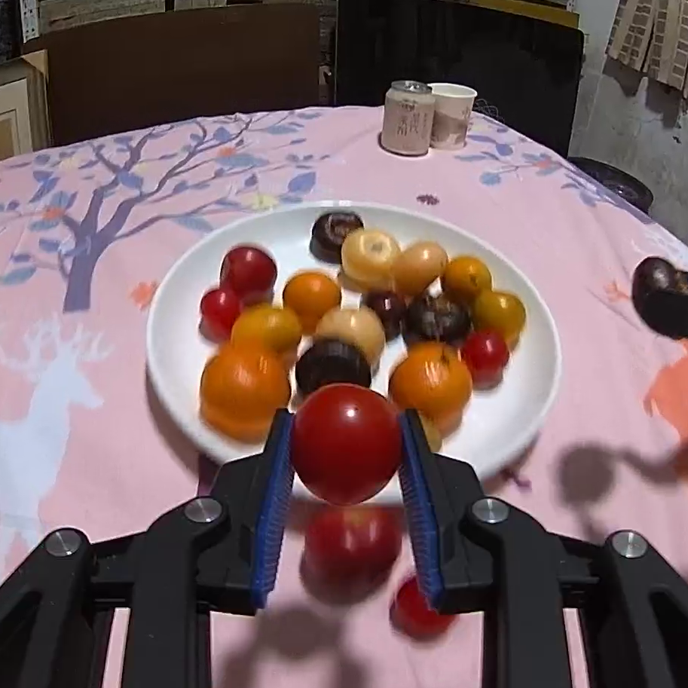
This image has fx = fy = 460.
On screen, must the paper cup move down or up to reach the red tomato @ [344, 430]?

Down

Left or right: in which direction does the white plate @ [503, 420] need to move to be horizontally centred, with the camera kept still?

Left

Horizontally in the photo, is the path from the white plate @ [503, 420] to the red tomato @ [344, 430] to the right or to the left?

Left

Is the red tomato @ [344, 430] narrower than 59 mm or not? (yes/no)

Yes

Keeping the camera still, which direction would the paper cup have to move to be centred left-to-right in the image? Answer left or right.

Left

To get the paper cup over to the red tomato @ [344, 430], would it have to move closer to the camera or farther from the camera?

Closer

